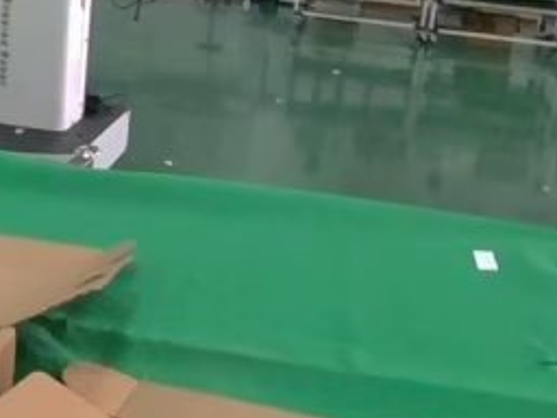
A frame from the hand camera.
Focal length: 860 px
The distance from the camera to the surface at x=205, y=192 is 0.79 m.
Along the viewing axis, the surface at x=244, y=149 lies beyond the surface at x=55, y=92 by 0.96 m.
Looking through the camera, the surface at x=388, y=164 is about 3.57 m away.
The distance between the lens and the surface at x=514, y=199 is 3.37 m.
